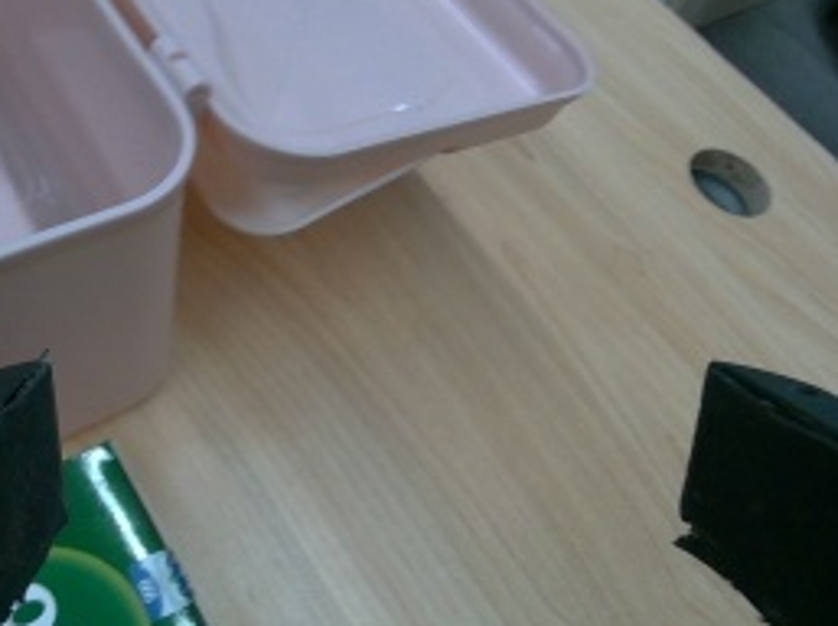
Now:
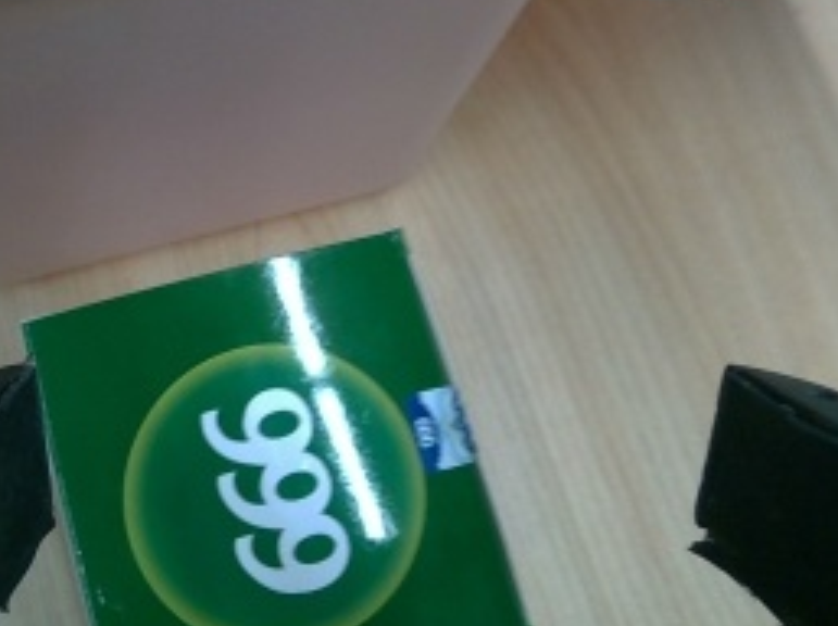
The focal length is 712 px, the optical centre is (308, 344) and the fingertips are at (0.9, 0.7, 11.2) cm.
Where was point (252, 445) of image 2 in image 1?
out of view
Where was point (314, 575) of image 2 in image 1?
out of view
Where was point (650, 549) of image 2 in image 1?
out of view
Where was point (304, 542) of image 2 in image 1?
out of view
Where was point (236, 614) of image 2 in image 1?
out of view
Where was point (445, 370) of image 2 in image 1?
[160, 537]
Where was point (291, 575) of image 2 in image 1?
out of view
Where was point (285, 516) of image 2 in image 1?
out of view
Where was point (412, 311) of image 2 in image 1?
[125, 499]
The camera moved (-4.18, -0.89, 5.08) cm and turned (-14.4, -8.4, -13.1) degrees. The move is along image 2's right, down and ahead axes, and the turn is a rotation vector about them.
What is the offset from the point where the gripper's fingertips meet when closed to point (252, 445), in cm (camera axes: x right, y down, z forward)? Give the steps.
Same point in image 1: out of view, so can't triangulate
Depth by eye ≈ 13.0 cm
Right of the camera = (x − centre x) × depth ÷ focal length = (252 − 308) × 13.0 ÷ 712 = -1.0 cm
Down from the camera = (y − centre y) × depth ÷ focal length = (445 − 344) × 13.0 ÷ 712 = 1.8 cm
From the fingertips = (right, down, depth) − fingertips = (-1.0, 1.8, 13.0) − (0.9, 0.7, 11.2) = (-1.9, 1.1, 1.8) cm
Would the fingertips close on that exact spot? maybe
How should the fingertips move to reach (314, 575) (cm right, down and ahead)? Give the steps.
Same point in image 1: out of view, so can't triangulate
Depth by eye ≈ 12.7 cm
Right of the camera = (x − centre x) × depth ÷ focal length = (314 − 308) × 12.7 ÷ 712 = 0.1 cm
Down from the camera = (y − centre y) × depth ÷ focal length = (575 − 344) × 12.7 ÷ 712 = 4.1 cm
From the fingertips = (right, down, depth) − fingertips = (0.1, 4.1, 12.7) − (0.9, 0.7, 11.2) = (-0.8, 3.4, 1.5) cm
Would the fingertips close on that exact spot? no
